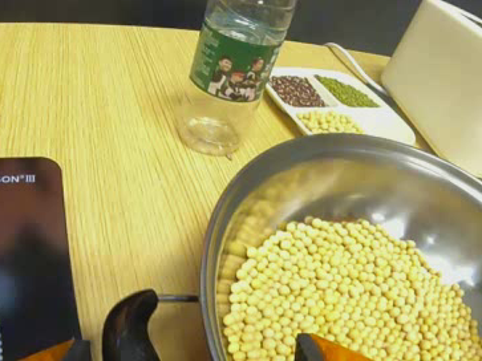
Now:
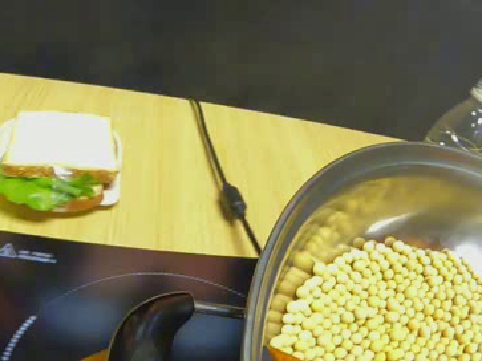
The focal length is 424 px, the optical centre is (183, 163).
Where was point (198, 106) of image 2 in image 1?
out of view
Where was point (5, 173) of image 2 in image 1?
out of view
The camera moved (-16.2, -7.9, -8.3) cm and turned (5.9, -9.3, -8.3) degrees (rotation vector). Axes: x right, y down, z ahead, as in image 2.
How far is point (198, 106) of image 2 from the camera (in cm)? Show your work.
In image 1: out of view, so can't triangulate
Depth ≈ 58.6 cm
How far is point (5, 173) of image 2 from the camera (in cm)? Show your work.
In image 1: out of view, so can't triangulate
Depth ≈ 35.4 cm
